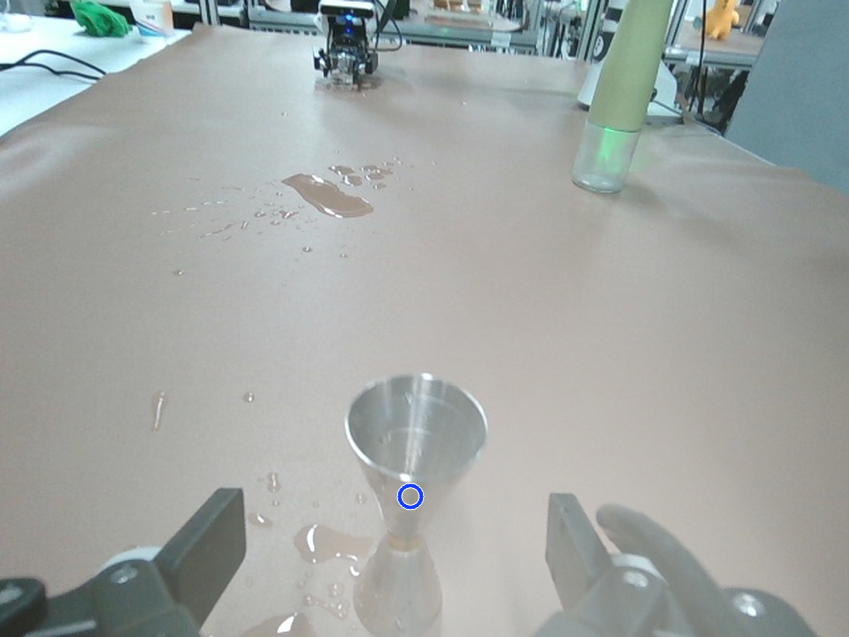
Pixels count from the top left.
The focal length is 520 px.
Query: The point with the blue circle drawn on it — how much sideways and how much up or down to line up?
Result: 0.5 centimeters right and 0.7 centimeters up should do it.
